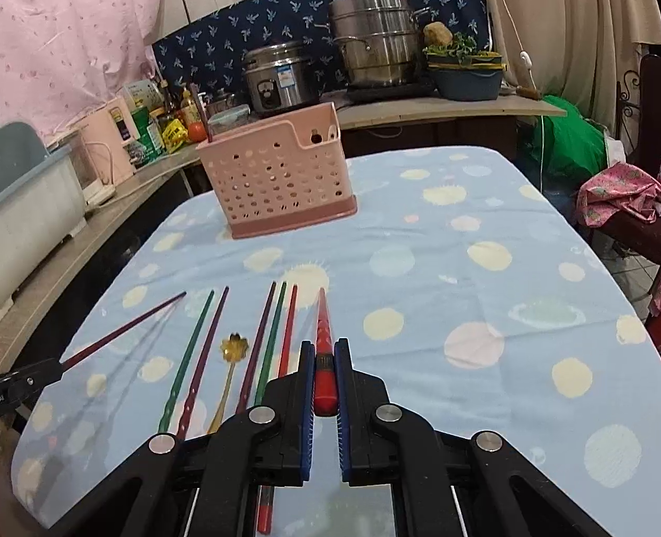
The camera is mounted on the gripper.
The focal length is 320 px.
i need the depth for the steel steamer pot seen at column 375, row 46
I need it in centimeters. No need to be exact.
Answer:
78
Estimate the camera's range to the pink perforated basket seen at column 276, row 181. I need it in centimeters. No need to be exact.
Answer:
40
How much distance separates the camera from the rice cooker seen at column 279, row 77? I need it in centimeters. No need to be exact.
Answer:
94
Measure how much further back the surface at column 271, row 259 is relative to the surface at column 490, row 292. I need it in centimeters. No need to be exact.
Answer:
12
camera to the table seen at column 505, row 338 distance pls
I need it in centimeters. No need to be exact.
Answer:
23
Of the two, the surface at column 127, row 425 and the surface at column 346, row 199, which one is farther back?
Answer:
surface at column 346, row 199
